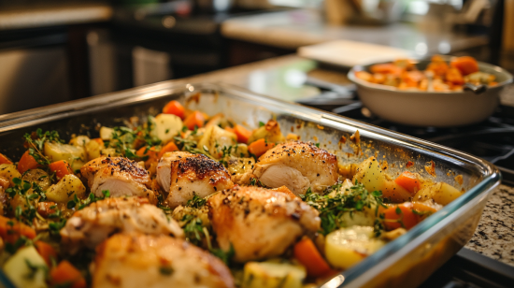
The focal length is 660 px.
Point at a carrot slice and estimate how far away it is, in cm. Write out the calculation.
Pixel: (310, 258)
Edges: (299, 241), (322, 274)
Size in pixels = √((322 - 299)² + (274 - 241)²) = 40 px
Actual size ≈ 2.4 cm
Depth = focal length × actual size / size in pixels = 660 × 2.4 / 40 = 39.6 cm
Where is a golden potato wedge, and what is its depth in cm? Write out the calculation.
Pixel: (350, 246)
Edges: (325, 253), (383, 241)
Size in pixels = √((383 - 325)² + (253 - 241)²) = 59 px
Actual size ≈ 3.6 cm
Depth = focal length × actual size / size in pixels = 660 × 3.6 / 59 = 40.3 cm
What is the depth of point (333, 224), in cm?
42.6
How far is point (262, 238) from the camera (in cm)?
39.8
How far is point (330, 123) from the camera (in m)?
0.542
